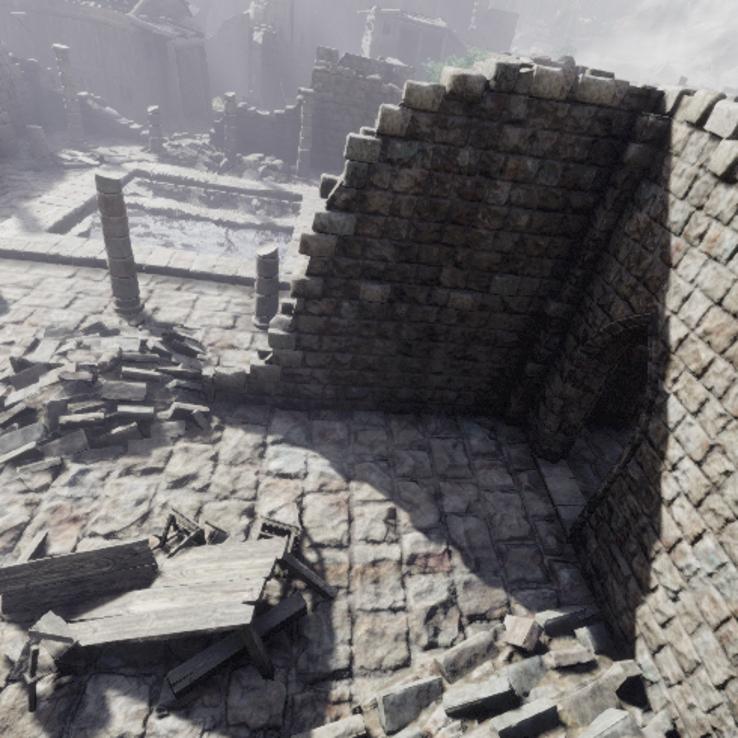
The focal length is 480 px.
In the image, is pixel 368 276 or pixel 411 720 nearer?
pixel 411 720

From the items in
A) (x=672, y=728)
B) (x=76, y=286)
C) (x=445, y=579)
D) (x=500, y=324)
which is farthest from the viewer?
(x=76, y=286)

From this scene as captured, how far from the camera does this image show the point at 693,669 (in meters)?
5.73

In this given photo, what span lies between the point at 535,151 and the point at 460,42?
49.3m

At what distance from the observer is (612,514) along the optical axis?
7555 mm

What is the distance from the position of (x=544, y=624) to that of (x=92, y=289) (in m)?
13.1

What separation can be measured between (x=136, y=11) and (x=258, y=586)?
115ft

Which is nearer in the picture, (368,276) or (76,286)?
(368,276)

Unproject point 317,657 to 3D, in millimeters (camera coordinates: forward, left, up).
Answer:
(6695, 702, -3984)

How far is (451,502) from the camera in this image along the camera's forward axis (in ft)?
29.8

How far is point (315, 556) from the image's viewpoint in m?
7.91

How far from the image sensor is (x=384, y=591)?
7554 mm

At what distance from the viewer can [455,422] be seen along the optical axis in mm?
10896

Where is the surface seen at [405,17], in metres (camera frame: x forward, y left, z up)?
(43.98, -3.47, 32.17)

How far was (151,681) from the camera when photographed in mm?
6206

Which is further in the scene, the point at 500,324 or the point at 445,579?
the point at 500,324

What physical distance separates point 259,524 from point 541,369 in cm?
627

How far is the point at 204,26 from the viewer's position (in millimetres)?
59605

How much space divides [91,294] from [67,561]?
27.5ft

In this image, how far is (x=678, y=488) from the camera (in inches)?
244

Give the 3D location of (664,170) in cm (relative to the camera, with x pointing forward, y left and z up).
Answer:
(700, -443, 296)

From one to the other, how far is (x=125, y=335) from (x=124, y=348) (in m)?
0.41

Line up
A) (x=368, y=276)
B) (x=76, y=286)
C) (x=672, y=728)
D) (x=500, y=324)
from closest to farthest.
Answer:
(x=672, y=728)
(x=368, y=276)
(x=500, y=324)
(x=76, y=286)
